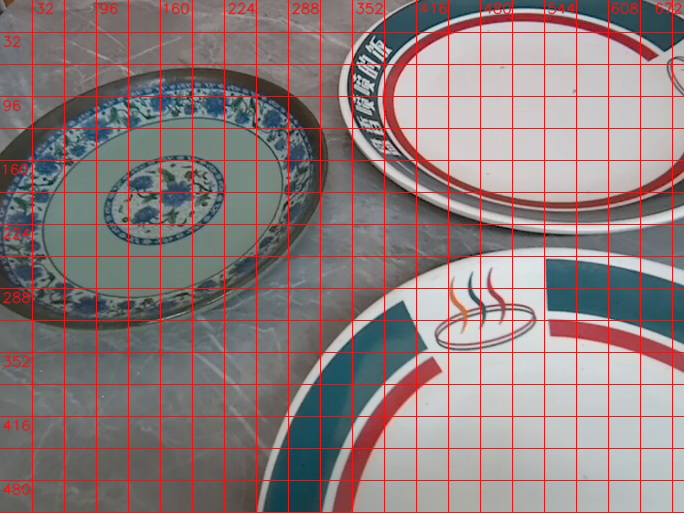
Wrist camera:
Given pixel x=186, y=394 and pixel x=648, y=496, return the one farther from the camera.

Pixel x=186, y=394

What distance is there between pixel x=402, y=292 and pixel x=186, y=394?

Approx. 81 mm

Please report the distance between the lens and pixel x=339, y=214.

Approx. 246 mm

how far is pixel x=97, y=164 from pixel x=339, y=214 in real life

Approx. 121 mm

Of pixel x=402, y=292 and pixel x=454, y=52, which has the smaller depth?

Pixel x=402, y=292

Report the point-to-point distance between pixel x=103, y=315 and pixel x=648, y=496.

Approx. 186 mm

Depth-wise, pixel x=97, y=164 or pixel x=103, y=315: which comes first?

Pixel x=103, y=315

